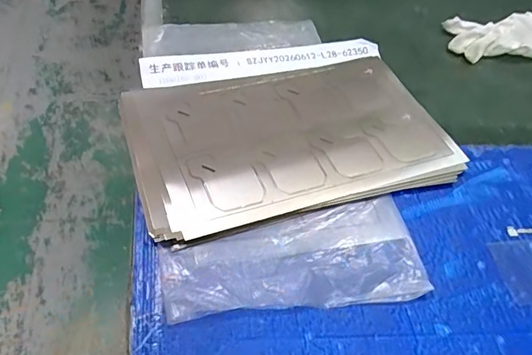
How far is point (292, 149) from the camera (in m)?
0.460
